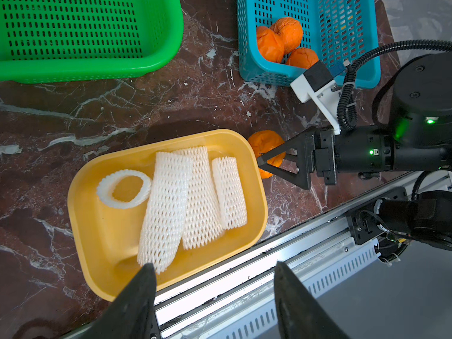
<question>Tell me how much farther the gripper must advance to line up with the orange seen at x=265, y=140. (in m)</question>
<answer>0.244 m</answer>
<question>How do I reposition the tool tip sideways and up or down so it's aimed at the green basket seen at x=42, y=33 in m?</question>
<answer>0.241 m left, then 0.113 m up</answer>
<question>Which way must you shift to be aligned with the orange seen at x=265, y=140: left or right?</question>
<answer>Right</answer>
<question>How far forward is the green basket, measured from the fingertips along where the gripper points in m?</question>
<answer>0.264 m</answer>
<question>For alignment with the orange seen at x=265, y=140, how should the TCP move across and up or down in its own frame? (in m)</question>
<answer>0.085 m right, then 0.032 m down</answer>
